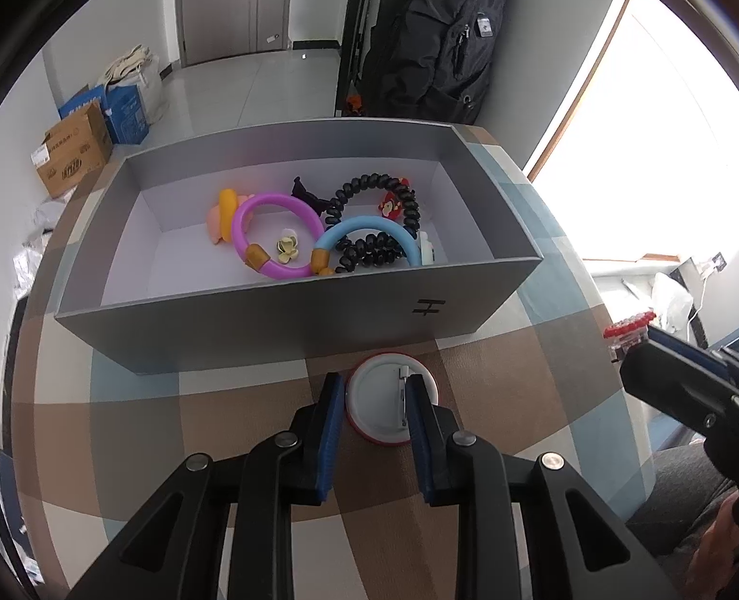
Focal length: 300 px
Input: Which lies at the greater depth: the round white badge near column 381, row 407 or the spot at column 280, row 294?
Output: round white badge near column 381, row 407
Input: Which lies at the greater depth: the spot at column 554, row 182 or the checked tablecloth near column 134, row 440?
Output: spot at column 554, row 182
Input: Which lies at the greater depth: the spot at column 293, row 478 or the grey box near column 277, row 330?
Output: grey box near column 277, row 330
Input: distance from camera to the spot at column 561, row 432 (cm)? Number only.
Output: 12.4
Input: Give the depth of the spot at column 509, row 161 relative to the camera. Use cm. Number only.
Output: 24.6
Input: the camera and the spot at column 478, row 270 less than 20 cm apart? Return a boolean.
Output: True
